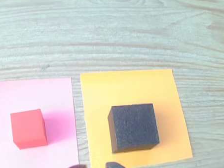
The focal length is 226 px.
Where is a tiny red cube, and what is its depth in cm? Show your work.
Location: (28, 129)
Edges: (12, 131), (45, 126)
Apparent size = sqrt((45 - 12)^2 + (131 - 126)^2) = 33 px
Actual size ≈ 4.1 cm
Depth = focal length * actual size / apparent size = 226 * 4.1 / 33 = 28.1 cm
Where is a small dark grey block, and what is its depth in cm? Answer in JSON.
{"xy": [133, 128], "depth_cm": 27.2}
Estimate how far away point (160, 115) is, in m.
0.31
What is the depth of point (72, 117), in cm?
30.9
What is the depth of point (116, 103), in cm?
31.9
